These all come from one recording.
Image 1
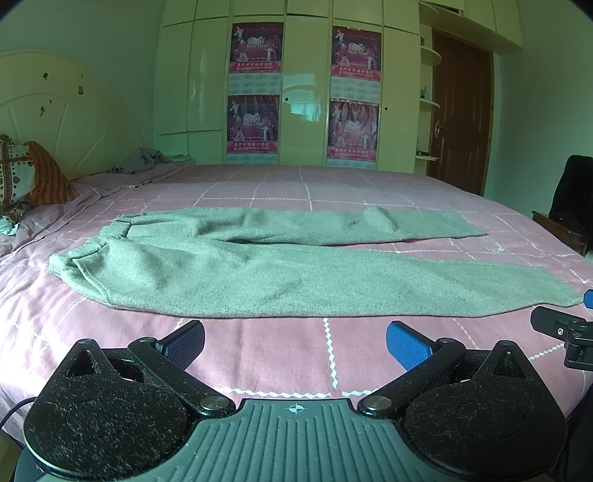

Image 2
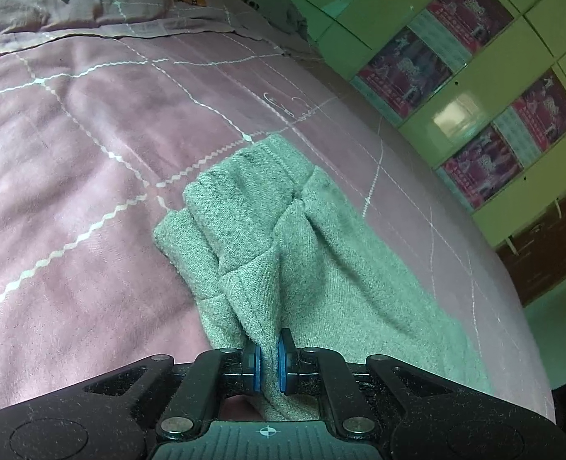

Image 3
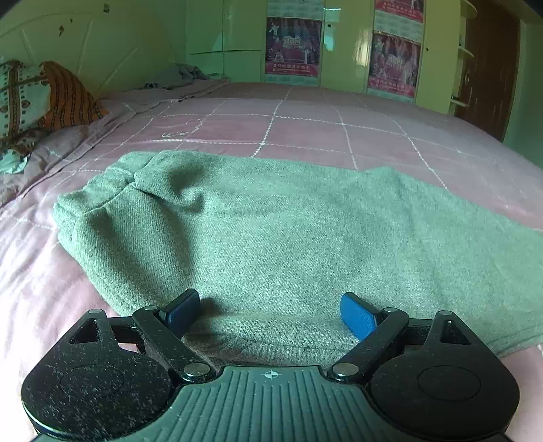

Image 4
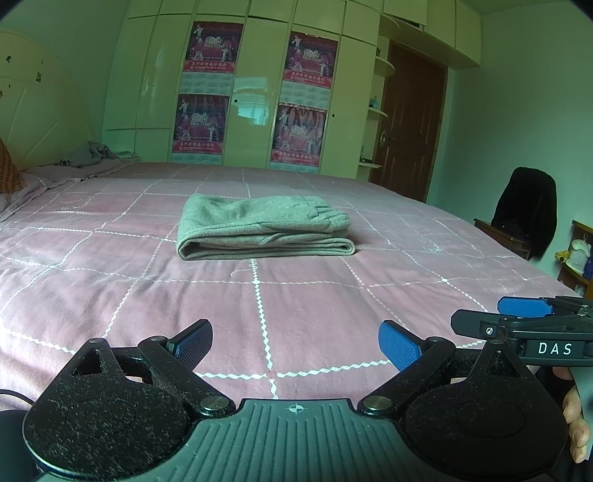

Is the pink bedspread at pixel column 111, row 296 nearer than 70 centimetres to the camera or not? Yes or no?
yes
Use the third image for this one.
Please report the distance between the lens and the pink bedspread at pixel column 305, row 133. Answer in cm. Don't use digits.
forty-six centimetres
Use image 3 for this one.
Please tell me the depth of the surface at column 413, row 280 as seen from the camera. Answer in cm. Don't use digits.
seventeen centimetres
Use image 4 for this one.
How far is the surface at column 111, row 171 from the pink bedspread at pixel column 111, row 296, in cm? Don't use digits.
one hundred eighteen centimetres
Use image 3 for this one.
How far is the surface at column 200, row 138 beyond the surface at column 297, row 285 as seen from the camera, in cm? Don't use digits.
twenty-seven centimetres
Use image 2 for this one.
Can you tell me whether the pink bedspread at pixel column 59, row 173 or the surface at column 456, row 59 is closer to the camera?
the pink bedspread at pixel column 59, row 173
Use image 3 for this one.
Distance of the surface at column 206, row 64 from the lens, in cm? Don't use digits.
one hundred seventy centimetres
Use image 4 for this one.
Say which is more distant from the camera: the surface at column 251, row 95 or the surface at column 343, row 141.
the surface at column 343, row 141
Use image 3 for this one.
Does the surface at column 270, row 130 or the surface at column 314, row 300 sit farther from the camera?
the surface at column 270, row 130
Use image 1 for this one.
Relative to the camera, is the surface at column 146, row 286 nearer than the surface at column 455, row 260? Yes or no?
yes
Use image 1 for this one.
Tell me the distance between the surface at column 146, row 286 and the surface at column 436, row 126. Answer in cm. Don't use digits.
three hundred twenty-one centimetres
